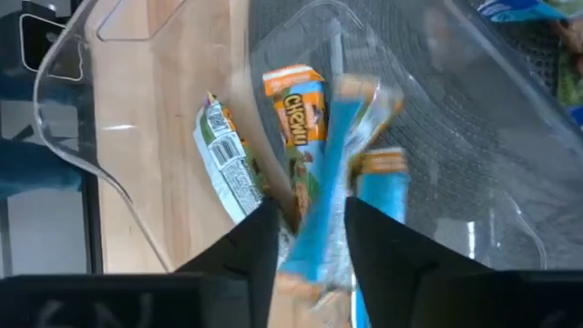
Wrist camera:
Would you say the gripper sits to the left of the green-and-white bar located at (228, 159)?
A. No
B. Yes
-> A.
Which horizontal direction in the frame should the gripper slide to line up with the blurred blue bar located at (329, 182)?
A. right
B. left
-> A.
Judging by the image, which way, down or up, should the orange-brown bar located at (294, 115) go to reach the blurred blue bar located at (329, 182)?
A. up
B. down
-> B.
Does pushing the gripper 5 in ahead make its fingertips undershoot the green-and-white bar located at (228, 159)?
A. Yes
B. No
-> B.
